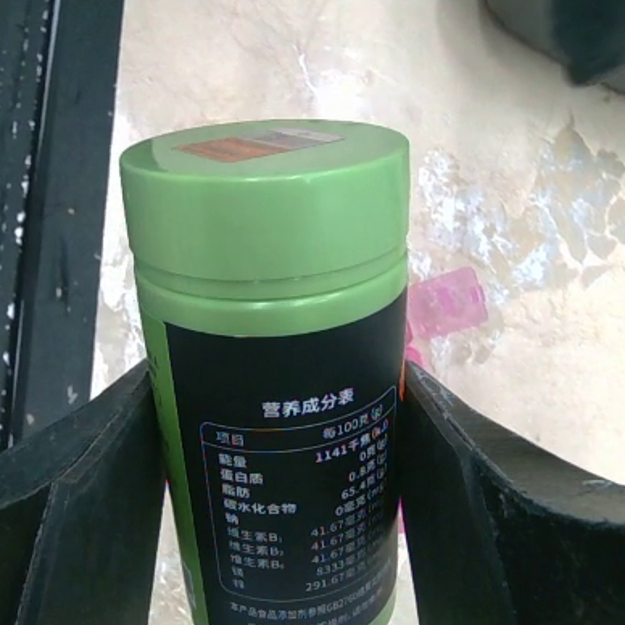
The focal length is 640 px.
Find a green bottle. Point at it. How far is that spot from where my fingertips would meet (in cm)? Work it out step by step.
Where the fingertips would meet: pixel (283, 372), depth ≈ 14.9 cm
Green bottle: pixel (268, 226), depth ≈ 8.9 cm
Forward = object depth - fingertip depth = 8.9 - 14.9 = -6.0 cm
Right of the fingertips ≈ -0.2 cm
Down from the fingertips ≈ -2.8 cm
Distance = sqrt(forward^2 + right^2 + down^2) = sqrt((-6.0)^2 + (-0.2)^2 + (-2.8)^2) = 6.6 cm
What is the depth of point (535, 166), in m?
0.370
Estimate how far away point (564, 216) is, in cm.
36.6
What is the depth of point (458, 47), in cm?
38.0
